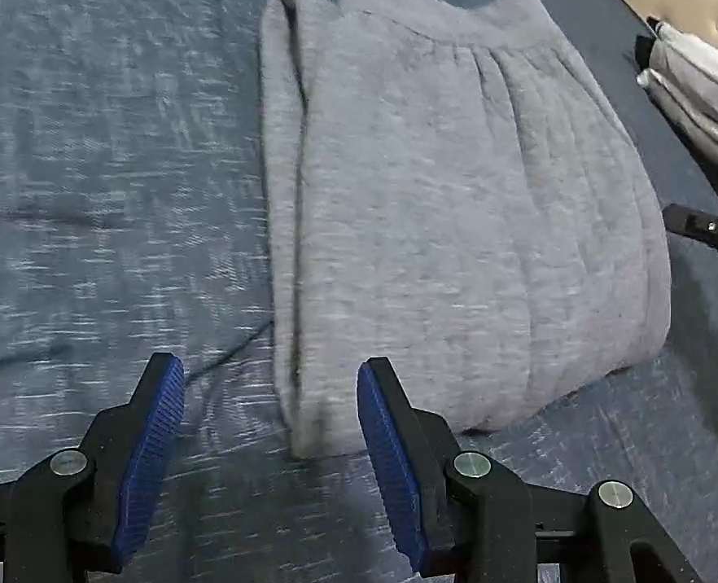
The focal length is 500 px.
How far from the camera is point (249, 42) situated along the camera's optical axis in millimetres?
272

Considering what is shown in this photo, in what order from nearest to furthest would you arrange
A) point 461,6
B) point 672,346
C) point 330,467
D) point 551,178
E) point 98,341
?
point 98,341, point 330,467, point 551,178, point 672,346, point 461,6

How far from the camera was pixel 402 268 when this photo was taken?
0.204 m

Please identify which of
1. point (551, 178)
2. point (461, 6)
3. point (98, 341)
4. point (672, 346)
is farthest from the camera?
point (461, 6)

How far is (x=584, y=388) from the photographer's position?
11.08 inches

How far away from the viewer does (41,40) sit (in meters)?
0.197

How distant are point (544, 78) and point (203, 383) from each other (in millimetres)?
255

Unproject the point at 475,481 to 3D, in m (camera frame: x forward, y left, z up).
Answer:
(0.078, -0.021, -0.032)

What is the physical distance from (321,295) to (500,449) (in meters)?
0.125

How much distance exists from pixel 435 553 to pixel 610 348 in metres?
0.216

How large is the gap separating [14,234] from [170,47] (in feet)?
0.475

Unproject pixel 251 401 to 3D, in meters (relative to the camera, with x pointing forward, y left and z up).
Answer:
(0.194, 0.042, -0.045)

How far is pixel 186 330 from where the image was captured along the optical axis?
0.190 meters

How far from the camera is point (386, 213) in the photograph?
20.9 cm

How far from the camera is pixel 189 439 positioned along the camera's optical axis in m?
0.175

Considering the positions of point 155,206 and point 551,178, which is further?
point 551,178

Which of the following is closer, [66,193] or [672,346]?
[66,193]

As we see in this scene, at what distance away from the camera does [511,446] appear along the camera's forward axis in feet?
0.781

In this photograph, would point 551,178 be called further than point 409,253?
Yes

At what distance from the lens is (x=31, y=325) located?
0.156 meters

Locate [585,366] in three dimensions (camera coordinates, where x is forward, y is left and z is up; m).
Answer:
(0.237, -0.118, -0.041)

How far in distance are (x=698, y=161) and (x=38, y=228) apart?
2.604 feet

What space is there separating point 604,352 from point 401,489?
0.666 ft
